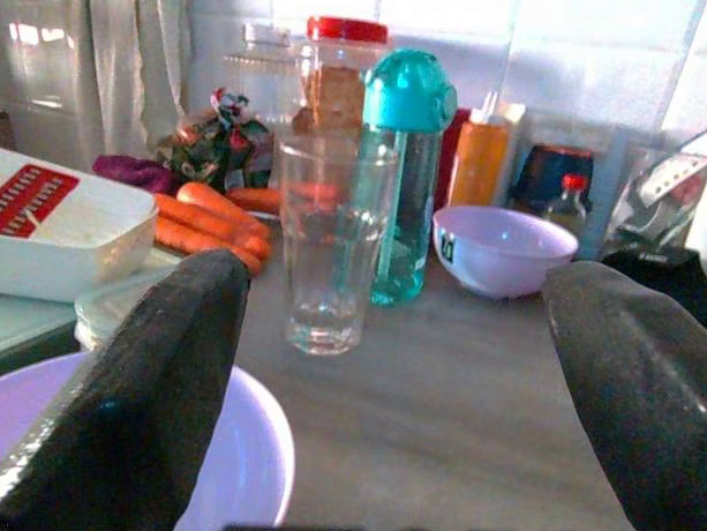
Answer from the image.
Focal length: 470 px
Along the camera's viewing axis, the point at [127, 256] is 326 mm out.
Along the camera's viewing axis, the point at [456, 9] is 578 mm out.
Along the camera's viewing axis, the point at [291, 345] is 338 mm out.
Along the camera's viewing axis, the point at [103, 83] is 813 mm out.
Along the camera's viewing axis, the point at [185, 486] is 70 mm out.
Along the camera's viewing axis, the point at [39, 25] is 898 mm out.
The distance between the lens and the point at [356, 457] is 248 mm.
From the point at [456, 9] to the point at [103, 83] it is 621 mm.
